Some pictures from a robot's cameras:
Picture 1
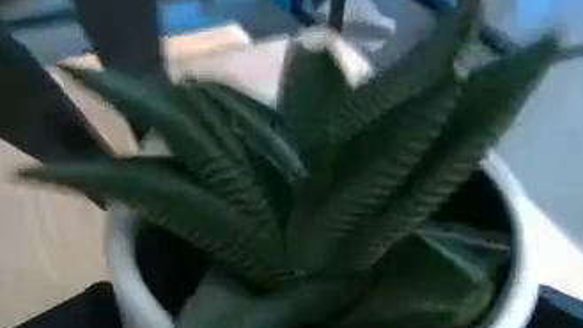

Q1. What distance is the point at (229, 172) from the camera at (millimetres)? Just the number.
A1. 87

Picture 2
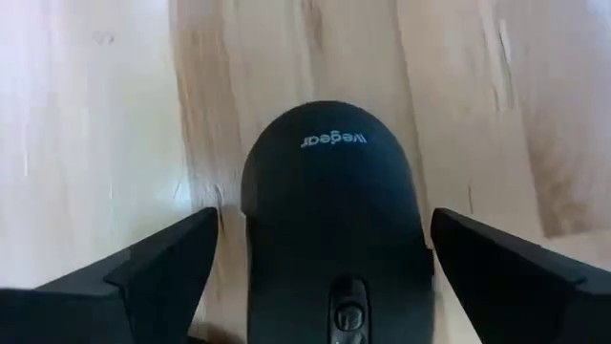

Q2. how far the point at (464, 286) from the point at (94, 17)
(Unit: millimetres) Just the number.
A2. 161

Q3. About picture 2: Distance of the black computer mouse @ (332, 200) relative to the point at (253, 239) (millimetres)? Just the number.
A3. 28

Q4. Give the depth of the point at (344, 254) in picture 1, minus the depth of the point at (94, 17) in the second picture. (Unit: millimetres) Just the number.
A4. -33

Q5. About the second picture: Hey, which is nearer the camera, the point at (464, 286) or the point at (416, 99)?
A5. point at (464, 286)

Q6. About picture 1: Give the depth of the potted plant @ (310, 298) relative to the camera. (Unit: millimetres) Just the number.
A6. 83

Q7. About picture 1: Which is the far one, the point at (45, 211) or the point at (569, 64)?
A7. point at (569, 64)

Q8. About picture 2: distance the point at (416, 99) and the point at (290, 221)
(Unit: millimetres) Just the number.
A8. 74

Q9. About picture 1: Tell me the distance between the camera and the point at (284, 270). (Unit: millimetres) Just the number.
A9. 86

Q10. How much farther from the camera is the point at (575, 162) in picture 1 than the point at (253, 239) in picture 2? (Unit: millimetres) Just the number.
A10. 1664

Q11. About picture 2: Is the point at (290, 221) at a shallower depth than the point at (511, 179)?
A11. yes

